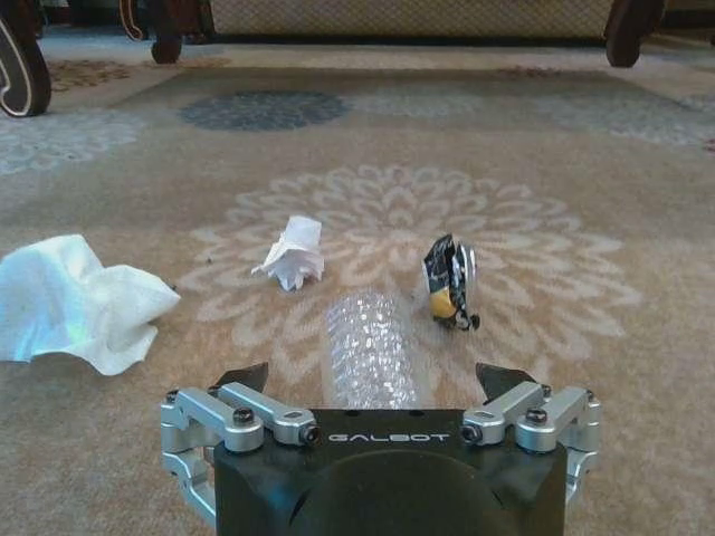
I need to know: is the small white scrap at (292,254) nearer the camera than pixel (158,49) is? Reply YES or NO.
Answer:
YES
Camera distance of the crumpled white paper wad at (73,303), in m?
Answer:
~0.302 m
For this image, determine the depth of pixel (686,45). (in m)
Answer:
~1.859 m
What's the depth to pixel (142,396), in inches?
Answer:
~11.6 in
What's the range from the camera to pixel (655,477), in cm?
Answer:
~24.9 cm
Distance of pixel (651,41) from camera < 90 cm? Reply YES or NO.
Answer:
NO
